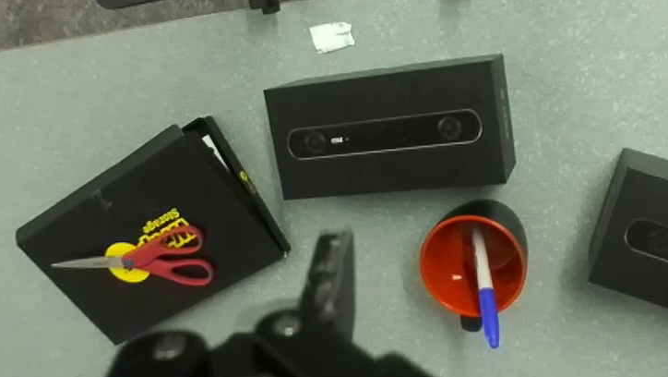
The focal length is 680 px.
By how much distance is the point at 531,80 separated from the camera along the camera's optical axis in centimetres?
57.7

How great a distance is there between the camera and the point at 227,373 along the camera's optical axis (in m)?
0.11

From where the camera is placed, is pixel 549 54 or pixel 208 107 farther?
pixel 208 107

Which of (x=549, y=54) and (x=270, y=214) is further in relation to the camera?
(x=270, y=214)

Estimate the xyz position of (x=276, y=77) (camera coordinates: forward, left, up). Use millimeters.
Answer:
(665, 55, 109)

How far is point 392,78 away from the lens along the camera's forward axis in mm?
537

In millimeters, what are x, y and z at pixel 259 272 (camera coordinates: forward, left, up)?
(741, 78, -89)

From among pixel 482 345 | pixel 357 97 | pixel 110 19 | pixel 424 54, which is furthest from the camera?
pixel 110 19

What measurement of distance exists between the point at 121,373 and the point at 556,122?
532 mm

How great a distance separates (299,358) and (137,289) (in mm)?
689

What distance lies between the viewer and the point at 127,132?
74.6cm

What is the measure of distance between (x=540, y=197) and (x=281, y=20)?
0.962 feet

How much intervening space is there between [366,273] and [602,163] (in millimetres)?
258

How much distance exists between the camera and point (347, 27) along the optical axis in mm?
624

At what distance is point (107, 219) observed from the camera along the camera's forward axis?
2.347 feet

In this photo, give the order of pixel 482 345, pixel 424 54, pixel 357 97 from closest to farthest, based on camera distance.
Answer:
1. pixel 357 97
2. pixel 424 54
3. pixel 482 345

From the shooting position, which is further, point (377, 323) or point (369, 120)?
point (377, 323)

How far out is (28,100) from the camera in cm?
78.1

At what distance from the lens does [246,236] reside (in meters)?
0.70

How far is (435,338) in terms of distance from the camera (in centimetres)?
68.6

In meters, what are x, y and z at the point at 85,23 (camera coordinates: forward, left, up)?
(1.671, 0.589, 0.395)

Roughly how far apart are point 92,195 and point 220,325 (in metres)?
0.20

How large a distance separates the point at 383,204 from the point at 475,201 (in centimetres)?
10.5
